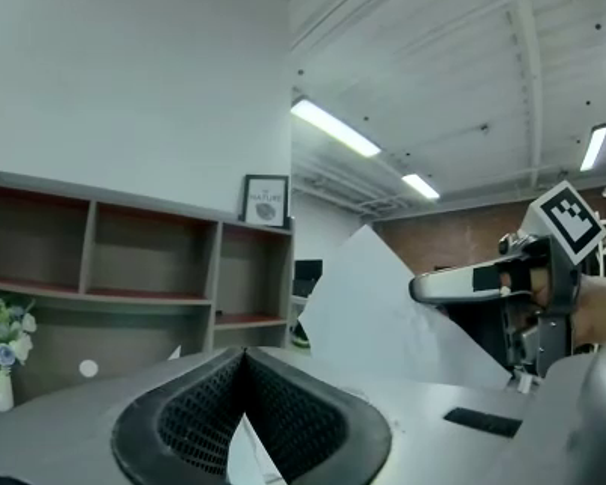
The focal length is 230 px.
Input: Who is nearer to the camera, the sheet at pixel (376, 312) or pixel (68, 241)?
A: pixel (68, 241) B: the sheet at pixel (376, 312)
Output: B
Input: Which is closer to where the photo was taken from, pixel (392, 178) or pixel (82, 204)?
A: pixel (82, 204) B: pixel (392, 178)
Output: A
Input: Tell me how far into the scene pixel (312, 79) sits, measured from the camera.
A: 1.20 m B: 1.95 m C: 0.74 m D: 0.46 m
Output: B
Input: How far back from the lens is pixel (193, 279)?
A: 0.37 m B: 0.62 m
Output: B
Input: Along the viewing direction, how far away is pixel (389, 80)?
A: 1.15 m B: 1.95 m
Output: B
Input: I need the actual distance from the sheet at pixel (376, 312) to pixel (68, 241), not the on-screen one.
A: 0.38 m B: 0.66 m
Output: B
